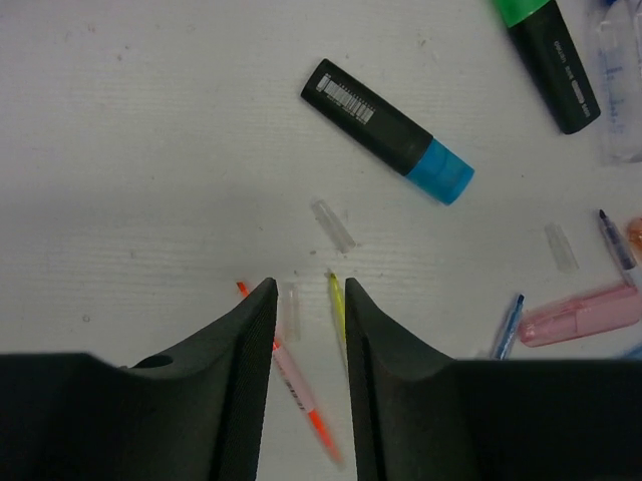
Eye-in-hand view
The blue-capped highlighter at pixel (389, 131) has a depth from the camera of 21.0cm.
Measured in 3D, the distance from the blue-capped highlighter at pixel (389, 131) to the orange pen at pixel (296, 387) is 16.4cm.
From the viewpoint of this photo, the yellow pen at pixel (336, 300) is 23.8cm away.
The scene depth at the orange pen at pixel (296, 387) is 24.6cm.
